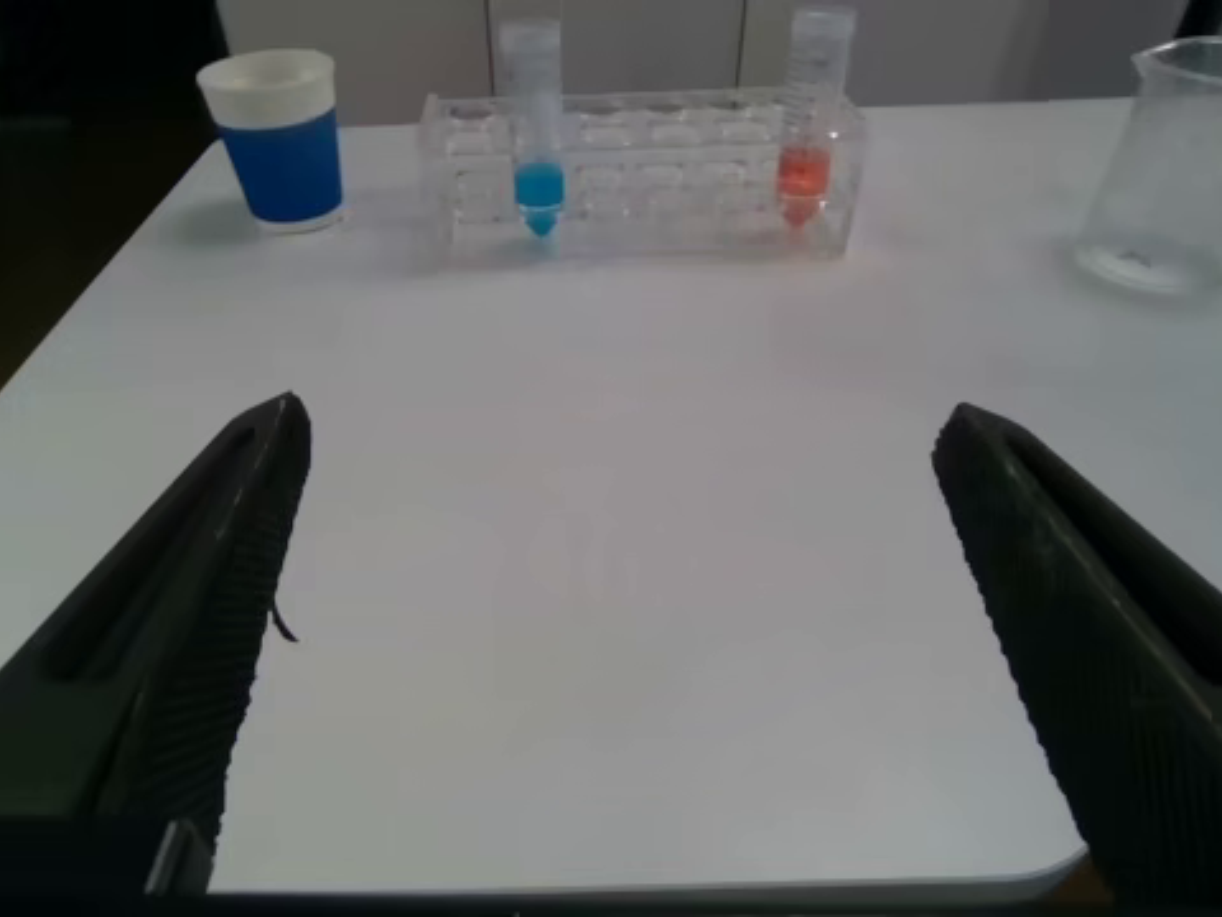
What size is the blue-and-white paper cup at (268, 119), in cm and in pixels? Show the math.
True size ≈ 10.6 cm
Endpoints: (263, 53), (278, 230)
Apparent size = √((278 − 263)² + (230 − 53)²) = 178 px
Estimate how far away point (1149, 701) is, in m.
0.07
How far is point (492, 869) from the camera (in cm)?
22.1
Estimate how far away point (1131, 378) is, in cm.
37.2
